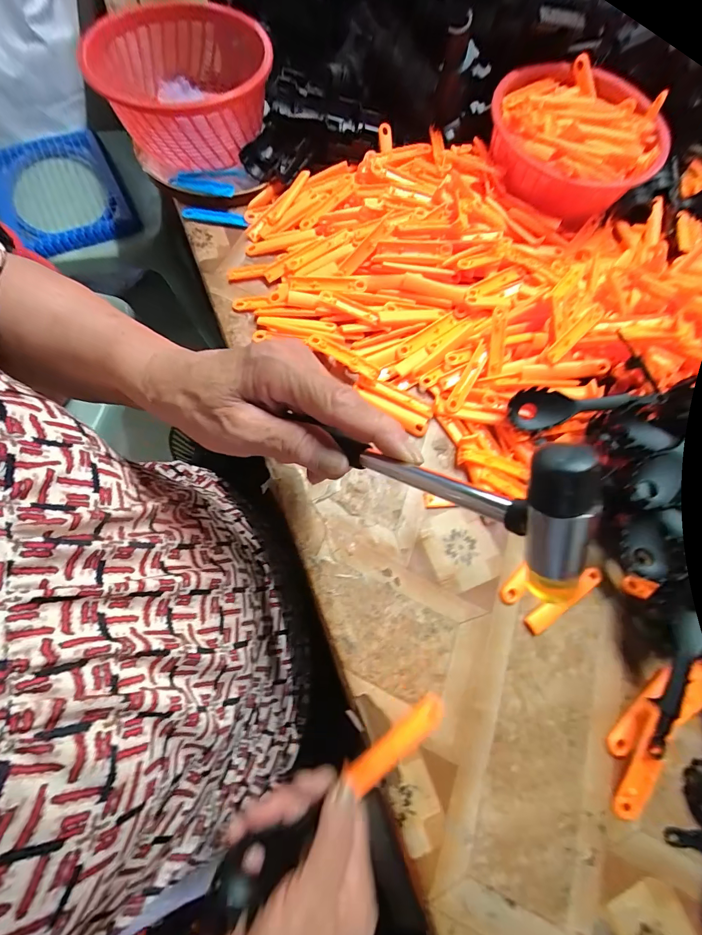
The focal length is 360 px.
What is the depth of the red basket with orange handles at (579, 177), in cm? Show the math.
Opposite edges: (490, 139), (670, 139)
Real size ≈ 19.8 cm
Size in pixels = 670 - 490 = 180 px
Distance = focal length * real size / size in pixels = 360 * 19.8 / 180 = 39.6 cm
